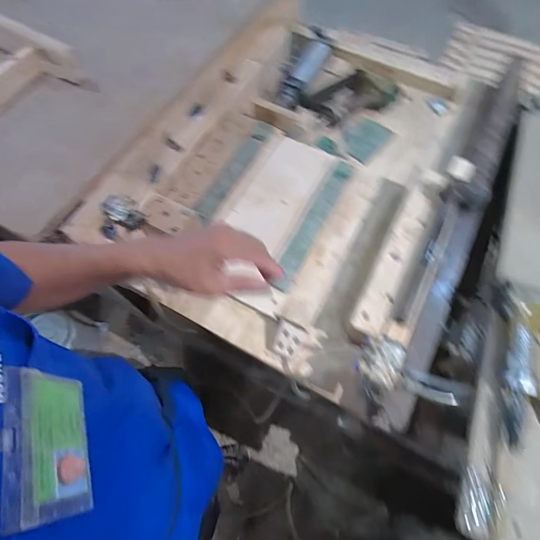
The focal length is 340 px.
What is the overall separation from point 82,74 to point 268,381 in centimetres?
96.6

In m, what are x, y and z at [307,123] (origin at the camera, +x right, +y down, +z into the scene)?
(0.101, -0.389, 0.908)

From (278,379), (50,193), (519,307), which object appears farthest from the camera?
(278,379)

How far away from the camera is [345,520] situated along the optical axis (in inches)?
49.36

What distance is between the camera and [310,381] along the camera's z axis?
64.0cm

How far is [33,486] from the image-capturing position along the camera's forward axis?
223 millimetres

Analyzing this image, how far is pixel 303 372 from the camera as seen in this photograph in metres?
0.632

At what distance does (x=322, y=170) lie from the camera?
32.00 inches

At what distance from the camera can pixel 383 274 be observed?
64.8cm

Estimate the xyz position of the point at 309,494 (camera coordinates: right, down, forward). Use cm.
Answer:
(15.2, 87.2, 133.0)

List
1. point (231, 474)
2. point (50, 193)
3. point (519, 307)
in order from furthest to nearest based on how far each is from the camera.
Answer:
point (231, 474) > point (50, 193) > point (519, 307)

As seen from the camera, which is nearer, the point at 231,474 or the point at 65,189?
the point at 65,189

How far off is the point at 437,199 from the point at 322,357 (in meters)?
0.404

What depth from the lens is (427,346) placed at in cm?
61.7

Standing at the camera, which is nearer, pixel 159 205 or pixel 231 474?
pixel 159 205

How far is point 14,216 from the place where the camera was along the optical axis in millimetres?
643

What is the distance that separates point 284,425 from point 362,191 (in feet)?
3.161

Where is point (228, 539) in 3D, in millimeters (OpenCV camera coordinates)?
(-140, 917, 1167)

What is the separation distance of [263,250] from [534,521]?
20.04 inches

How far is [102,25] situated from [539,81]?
179.2cm

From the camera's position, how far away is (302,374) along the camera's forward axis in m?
0.635

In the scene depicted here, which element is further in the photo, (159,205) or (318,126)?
(318,126)

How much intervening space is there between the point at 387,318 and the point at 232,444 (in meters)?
0.977
